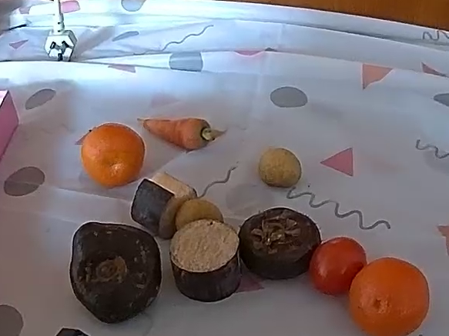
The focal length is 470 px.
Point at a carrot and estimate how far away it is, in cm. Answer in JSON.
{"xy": [178, 130], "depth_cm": 32.4}
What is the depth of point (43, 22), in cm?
50.5
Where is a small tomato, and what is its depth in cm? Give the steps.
Location: (336, 265)
Opposite edges: (319, 290), (352, 239)
Span in pixels = √((352 − 319)² + (290 − 239)²) = 61 px
Actual span ≈ 3.1 cm
Depth = focal length × actual span ÷ span in pixels = 470 × 3.1 ÷ 61 = 23.9 cm
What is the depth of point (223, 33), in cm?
46.1
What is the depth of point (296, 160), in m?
0.30
